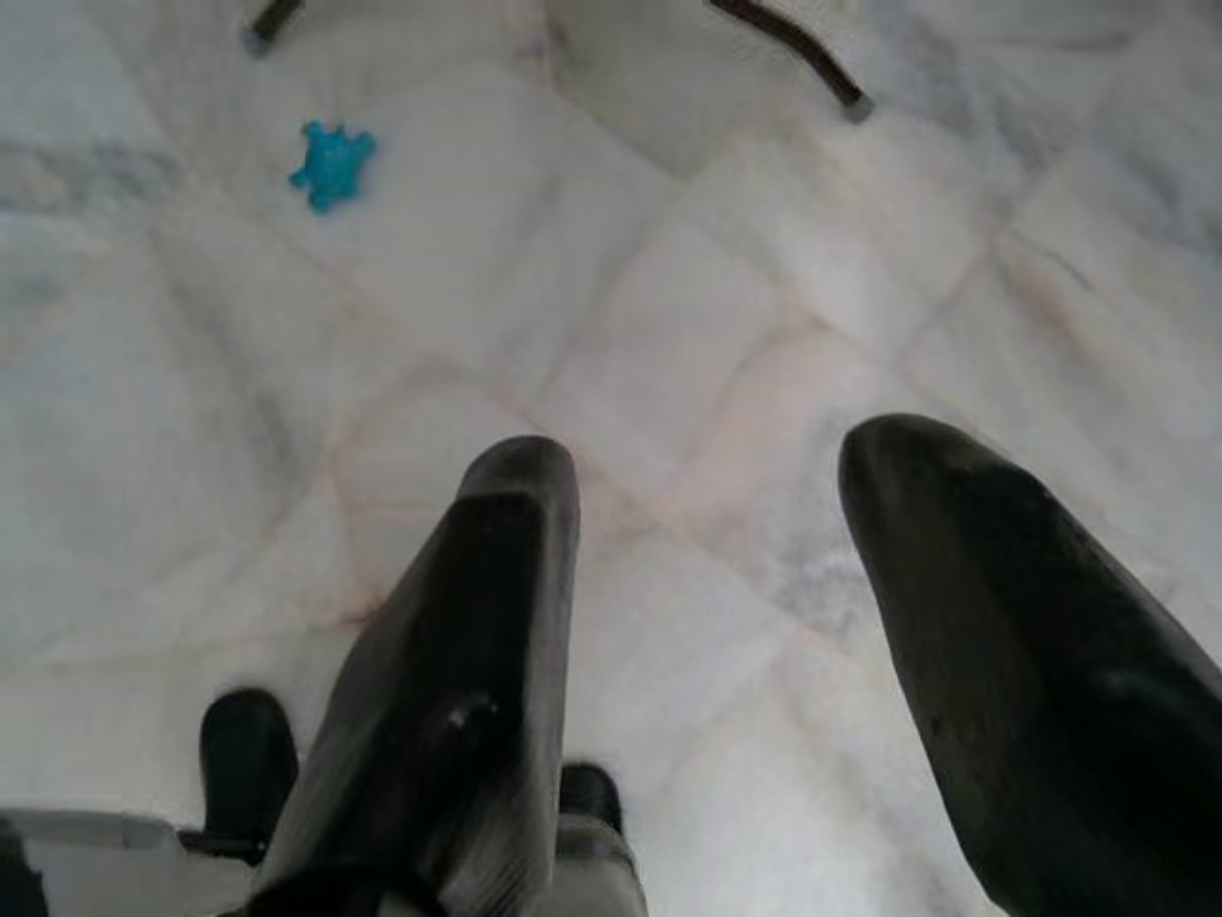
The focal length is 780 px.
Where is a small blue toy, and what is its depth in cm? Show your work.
Pixel: (337, 153)
Opposite edges: (315, 210), (343, 124)
Size in the image = sqrt((343 - 315)^2 + (210 - 124)^2) = 90 px
Physical size ≈ 9.1 cm
Distance from the camera = focal length * physical size / size in the image = 780 * 9.1 / 90 = 78.9 cm
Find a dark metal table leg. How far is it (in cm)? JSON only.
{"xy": [837, 81], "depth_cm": 79.5}
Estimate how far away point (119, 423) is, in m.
0.676
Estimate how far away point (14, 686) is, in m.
0.615
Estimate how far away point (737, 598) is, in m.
0.684
